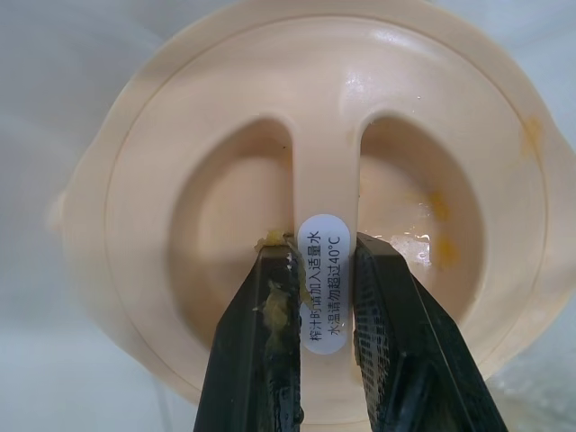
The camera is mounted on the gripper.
Operator: The point at (454, 343) is how far from the round cream-yellow lid @ (224, 135)?
Robot: approximately 2.8 inches
Operator: What's the spatial distance between the point at (499, 76) and the point at (439, 359)?
Robot: approximately 3.1 inches
Operator: which is nearer, the point at (144, 268) or the point at (439, 359)
Robot: the point at (439, 359)
Operator: Can you tell if the point at (371, 202) is more than 2.1 inches away from the camera? Reply YES or NO.
Robot: YES
Operator: Of the two, the point at (454, 343) and the round cream-yellow lid @ (224, 135), which is closest to the camera?
Robot: the point at (454, 343)
Operator: The point at (184, 262) is how far from the camera?
Robot: approximately 4.1 inches
